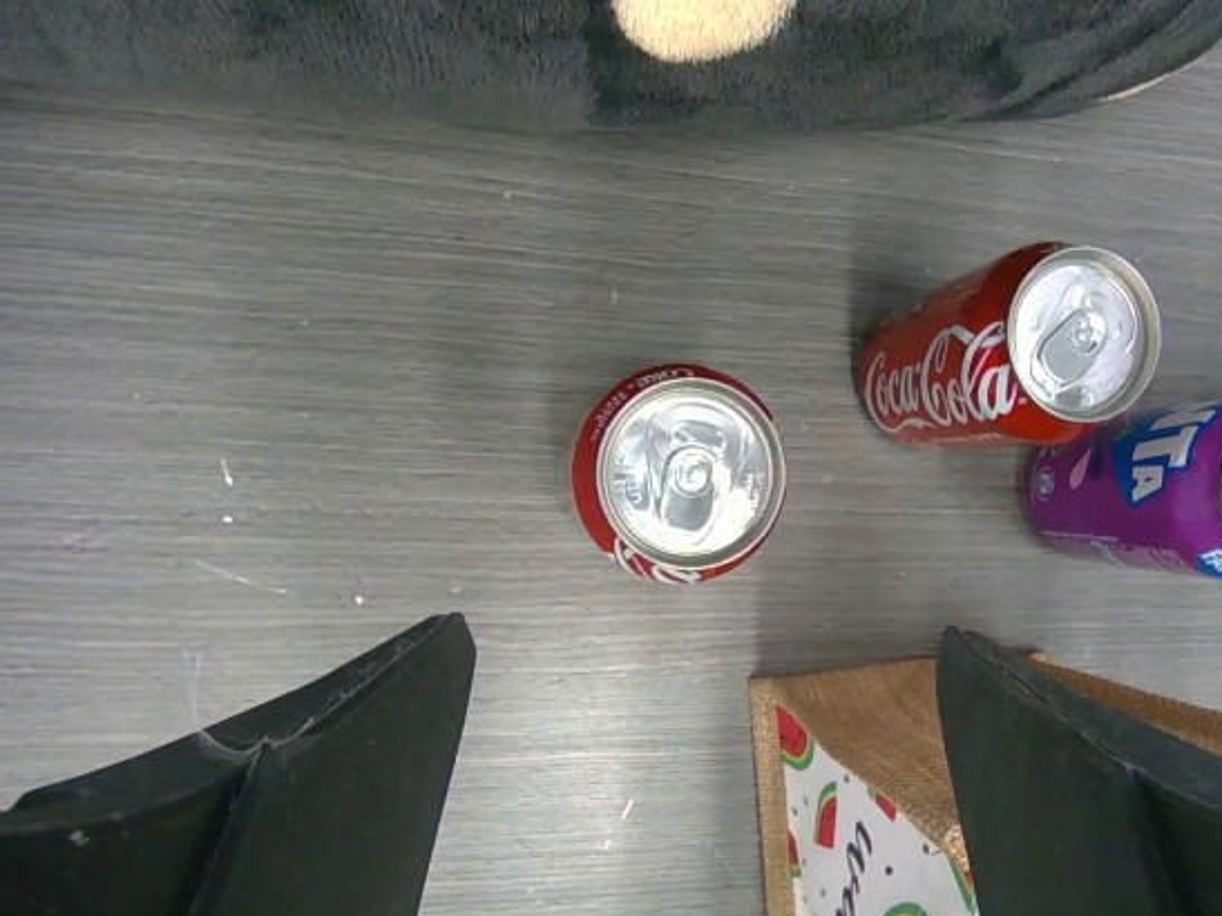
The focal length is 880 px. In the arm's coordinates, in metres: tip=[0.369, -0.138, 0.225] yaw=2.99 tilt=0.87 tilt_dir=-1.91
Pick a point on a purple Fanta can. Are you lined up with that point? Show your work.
Purple Fanta can: at (1218, 490)
Where the gripper would land, going straight down: (594, 563)
Gap right in the picture ≈ 0.194 m
Gap up in the picture ≈ 0.031 m
Picture right, in the arm's axes = (cos(yaw), sin(yaw)) = (cos(2.99), sin(2.99)) = (-0.989, 0.151)
Picture up, in the arm's axes = (-sin(yaw), cos(yaw)) = (-0.151, -0.989)
Move = gap right × picture right + gap up × picture up = 0.194 × (-0.989, 0.151) + 0.031 × (-0.151, -0.989) = (-0.197, -0.001) m
Goal = tip + move = (0.369, -0.138) + (-0.197, -0.001) = (0.172, -0.139) m
Length of the move = √((-0.197)² + (-0.001)²) = 0.197 m
Lined up (within 0.02 m)? 0.197 ≥ 0.02, so no
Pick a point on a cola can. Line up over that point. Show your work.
Cola can: at (678, 459)
Where the gripper would land, going straight down: (594, 563)
Gap right in the picture ≈ 0.013 m
Gap up in the picture ≈ 0.036 m
Picture right, in the arm's axes = (cos(yaw), sin(yaw)) = (cos(2.99), sin(2.99)) = (-0.989, 0.151)
Picture up, in the arm's axes = (-sin(yaw), cos(yaw)) = (-0.151, -0.989)
Move = gap right × picture right + gap up × picture up = 0.013 × (-0.989, 0.151) + 0.036 × (-0.151, -0.989) = (-0.018, -0.034) m
Goal = tip + move = (0.369, -0.138) + (-0.018, -0.034) = (0.351, -0.172) m
Length of the move = √((-0.018)² + (-0.034)²) = 0.038 m
Lined up already (within 0.02 m)? 0.038 ≥ 0.02, so no
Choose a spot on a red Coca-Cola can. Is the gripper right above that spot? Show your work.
Red Coca-Cola can: at (1035, 347)
Where the gripper would land, going straight down: (594, 563)
Gap right in the picture ≈ 0.123 m
Gap up in the picture ≈ 0.073 m
Picture right, in the arm's axes = (cos(yaw), sin(yaw)) = (cos(2.99), sin(2.99)) = (-0.989, 0.151)
Picture up, in the arm's axes = (-sin(yaw), cos(yaw)) = (-0.151, -0.989)
Move = gap right × picture right + gap up × picture up = 0.123 × (-0.989, 0.151) + 0.073 × (-0.151, -0.989) = (-0.133, -0.054) m
Goal = tip + move = (0.369, -0.138) + (-0.133, -0.054) = (0.236, -0.192) m
Length of the move = √((-0.133)² + (-0.054)²) = 0.144 m
Lined up (within 0.02 m)? 0.144 ≥ 0.02, so no
